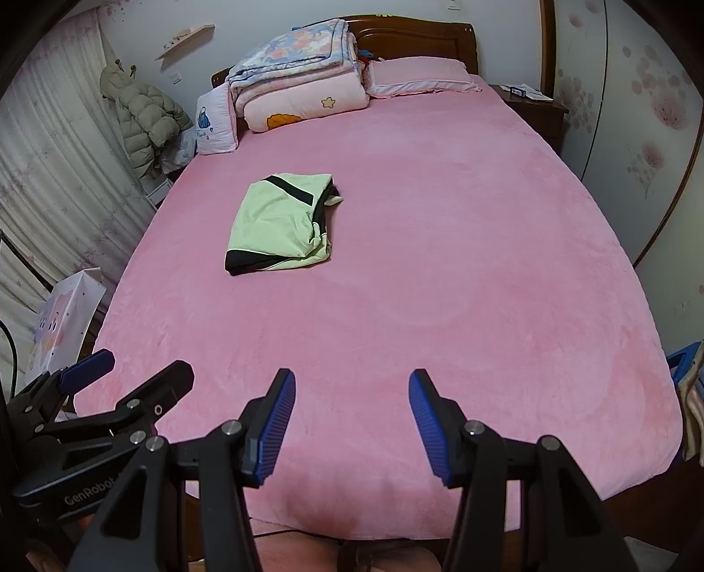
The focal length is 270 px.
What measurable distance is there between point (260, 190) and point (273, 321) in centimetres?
39.9

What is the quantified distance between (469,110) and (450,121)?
7.87 inches

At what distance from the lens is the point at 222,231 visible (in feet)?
2.504

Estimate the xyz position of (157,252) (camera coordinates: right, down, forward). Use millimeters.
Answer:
(-713, -137, 813)

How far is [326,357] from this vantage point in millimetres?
464

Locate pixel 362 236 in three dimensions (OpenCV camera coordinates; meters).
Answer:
(0.024, -0.114, 0.615)

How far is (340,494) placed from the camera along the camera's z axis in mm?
322

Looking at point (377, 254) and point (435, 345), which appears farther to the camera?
point (377, 254)

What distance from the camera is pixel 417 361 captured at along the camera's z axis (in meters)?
0.424

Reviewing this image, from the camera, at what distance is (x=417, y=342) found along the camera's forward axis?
44.5 cm

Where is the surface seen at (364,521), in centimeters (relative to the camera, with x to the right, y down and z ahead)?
(1.9, 34.6, 29.1)

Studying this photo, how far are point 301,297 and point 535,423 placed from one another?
19.39 inches

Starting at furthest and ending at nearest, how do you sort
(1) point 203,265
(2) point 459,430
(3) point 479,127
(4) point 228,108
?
(4) point 228,108, (3) point 479,127, (1) point 203,265, (2) point 459,430

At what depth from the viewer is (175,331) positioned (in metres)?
0.579

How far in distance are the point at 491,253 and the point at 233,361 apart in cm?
57.7

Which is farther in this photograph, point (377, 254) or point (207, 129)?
point (207, 129)

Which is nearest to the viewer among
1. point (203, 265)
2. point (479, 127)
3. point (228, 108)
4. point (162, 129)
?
point (203, 265)

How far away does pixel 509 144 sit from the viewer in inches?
29.58

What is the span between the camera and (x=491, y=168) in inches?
26.88

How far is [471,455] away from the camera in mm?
71

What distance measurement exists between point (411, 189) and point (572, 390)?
598 millimetres

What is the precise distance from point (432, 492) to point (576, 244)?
23.77 inches

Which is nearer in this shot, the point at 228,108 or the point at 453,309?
the point at 453,309
